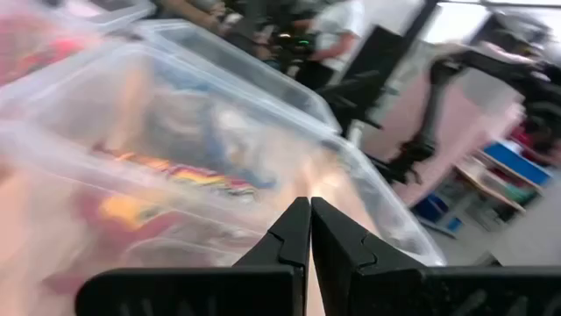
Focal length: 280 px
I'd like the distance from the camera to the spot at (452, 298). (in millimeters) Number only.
36
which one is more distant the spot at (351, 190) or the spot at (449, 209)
spot at (449, 209)
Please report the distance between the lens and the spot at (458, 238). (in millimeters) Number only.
3657
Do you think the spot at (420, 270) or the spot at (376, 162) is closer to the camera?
spot at (420, 270)
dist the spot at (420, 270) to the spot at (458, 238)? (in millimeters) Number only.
4380
